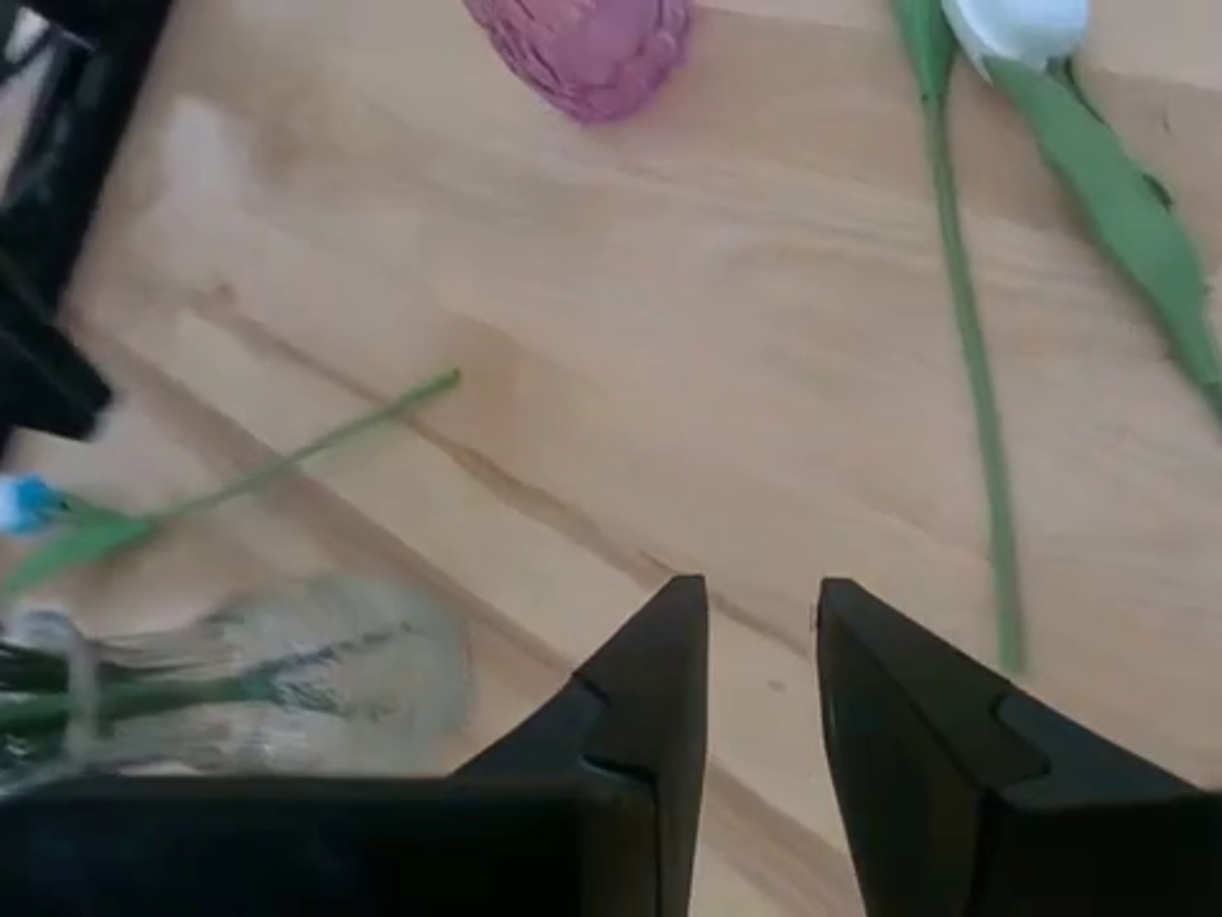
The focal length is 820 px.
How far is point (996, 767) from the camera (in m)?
0.06
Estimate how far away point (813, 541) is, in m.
0.26
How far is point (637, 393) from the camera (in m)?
0.29
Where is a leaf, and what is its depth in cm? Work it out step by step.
Pixel: (1134, 225)
Edges: (1030, 66), (1219, 353)
Size in the image = sqrt((1219 - 1030)^2 + (353 - 66)^2) = 344 px
True size ≈ 8.9 cm
Depth = focal length * true size / size in the image = 820 * 8.9 / 344 = 21.2 cm
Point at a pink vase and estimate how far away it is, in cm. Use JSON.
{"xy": [596, 49], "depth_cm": 28.3}
